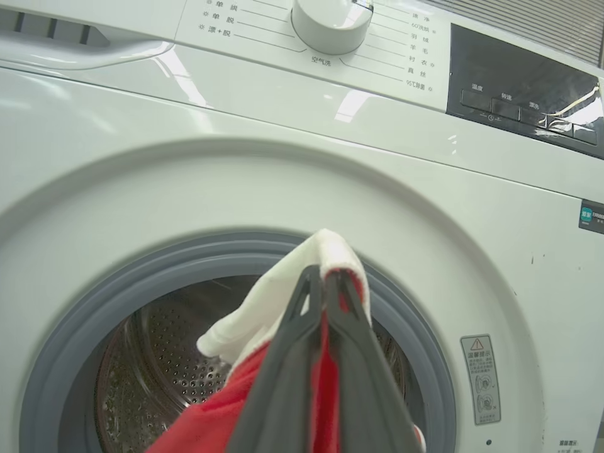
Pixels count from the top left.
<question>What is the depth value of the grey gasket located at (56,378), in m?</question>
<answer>0.196m</answer>
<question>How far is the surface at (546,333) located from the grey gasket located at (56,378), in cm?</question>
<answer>32.3cm</answer>
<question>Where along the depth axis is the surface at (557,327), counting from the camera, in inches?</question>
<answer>7.7in</answer>
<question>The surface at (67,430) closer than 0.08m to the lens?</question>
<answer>no</answer>
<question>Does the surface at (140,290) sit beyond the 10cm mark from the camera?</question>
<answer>yes</answer>
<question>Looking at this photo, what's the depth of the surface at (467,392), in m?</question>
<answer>0.203m</answer>
